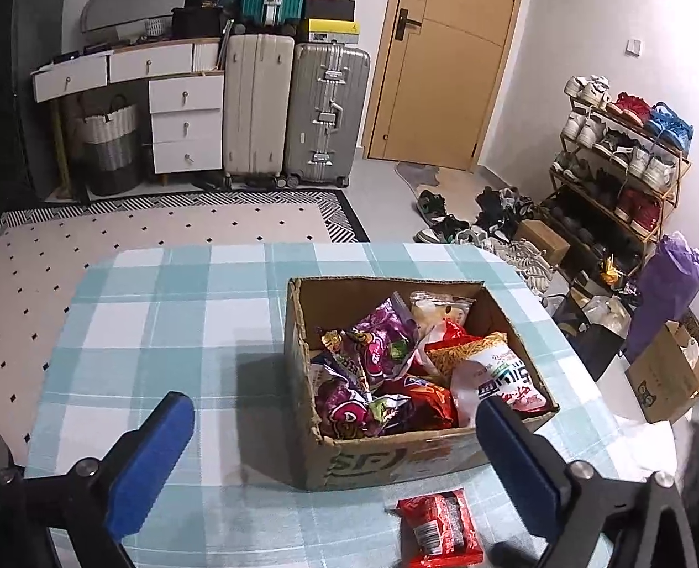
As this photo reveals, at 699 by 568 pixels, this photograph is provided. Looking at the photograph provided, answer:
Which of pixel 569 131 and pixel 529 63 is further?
pixel 529 63

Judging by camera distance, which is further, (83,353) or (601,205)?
(601,205)

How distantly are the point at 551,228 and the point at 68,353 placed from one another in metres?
2.430

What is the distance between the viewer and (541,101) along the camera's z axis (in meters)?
2.168

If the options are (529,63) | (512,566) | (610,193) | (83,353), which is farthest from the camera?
(529,63)

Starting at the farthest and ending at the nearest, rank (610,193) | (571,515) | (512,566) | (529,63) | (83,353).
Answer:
(529,63)
(610,193)
(83,353)
(512,566)
(571,515)

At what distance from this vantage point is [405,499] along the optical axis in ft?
0.915

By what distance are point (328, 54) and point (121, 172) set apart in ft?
4.681

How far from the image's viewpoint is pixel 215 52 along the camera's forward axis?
148.5cm

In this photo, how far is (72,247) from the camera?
128.3 centimetres

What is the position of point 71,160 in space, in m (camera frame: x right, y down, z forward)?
(-1.813, -0.848, 1.573)

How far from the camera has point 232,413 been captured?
1.124 ft

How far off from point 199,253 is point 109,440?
35.1cm

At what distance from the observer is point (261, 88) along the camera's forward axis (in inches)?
67.23

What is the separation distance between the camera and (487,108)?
2.660 metres

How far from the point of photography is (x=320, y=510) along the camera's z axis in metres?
0.278

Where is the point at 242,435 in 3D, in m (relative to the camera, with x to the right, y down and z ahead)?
(-0.113, 0.160, 0.325)

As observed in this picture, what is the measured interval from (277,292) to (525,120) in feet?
9.427

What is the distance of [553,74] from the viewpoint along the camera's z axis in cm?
195.8

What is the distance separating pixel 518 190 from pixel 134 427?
112.11 inches

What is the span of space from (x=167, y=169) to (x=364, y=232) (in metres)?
1.265

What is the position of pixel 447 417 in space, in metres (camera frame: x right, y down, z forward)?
(0.085, 0.113, 0.268)

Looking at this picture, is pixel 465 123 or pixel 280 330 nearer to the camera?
pixel 280 330
